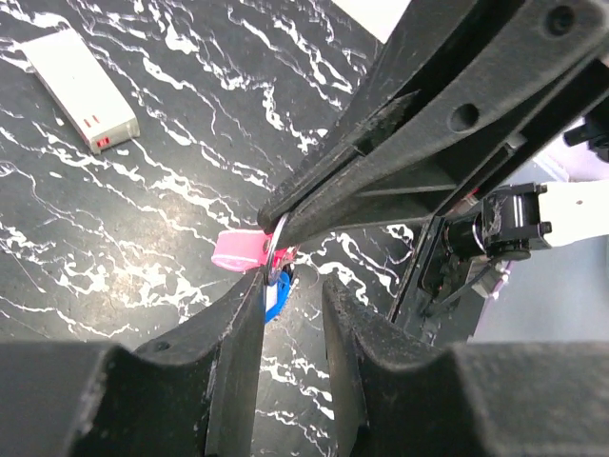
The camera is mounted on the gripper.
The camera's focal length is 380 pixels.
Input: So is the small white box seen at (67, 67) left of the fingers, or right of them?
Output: left
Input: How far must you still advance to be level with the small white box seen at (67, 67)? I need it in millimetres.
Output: 280 mm
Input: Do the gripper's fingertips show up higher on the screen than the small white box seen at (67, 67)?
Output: no
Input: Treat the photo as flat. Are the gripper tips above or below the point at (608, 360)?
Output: above
